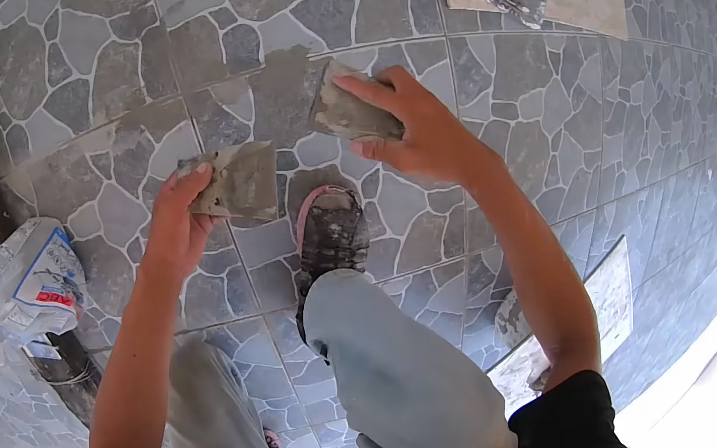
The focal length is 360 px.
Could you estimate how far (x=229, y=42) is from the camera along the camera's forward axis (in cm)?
42.6

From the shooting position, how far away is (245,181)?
0.362 m

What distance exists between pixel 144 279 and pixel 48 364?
0.497m

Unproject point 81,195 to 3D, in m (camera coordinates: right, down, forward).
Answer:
(-0.432, -0.051, 0.443)

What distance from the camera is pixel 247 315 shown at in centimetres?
61.0

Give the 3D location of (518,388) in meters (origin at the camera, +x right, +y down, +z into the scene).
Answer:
(0.339, 0.323, 0.627)

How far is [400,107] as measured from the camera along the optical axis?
1.087 ft

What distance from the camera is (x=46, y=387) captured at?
556mm

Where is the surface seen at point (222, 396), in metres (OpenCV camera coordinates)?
(-0.199, 0.264, 0.471)

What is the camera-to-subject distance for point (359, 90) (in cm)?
33.4

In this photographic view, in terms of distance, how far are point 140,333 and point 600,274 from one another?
28.33 inches

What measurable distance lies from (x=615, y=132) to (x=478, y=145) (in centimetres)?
64.0

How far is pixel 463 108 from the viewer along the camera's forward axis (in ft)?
1.824

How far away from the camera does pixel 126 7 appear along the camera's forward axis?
35.8 centimetres

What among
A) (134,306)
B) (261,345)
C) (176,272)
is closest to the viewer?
(134,306)

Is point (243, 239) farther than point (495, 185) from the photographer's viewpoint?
Yes

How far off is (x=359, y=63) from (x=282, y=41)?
0.114 m

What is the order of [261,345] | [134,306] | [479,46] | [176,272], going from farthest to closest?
[261,345] → [479,46] → [176,272] → [134,306]

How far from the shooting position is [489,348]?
2.784 feet

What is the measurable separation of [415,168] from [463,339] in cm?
61.1

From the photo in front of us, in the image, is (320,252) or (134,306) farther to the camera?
(320,252)

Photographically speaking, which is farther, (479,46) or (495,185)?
(479,46)

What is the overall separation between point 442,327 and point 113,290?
2.226 ft
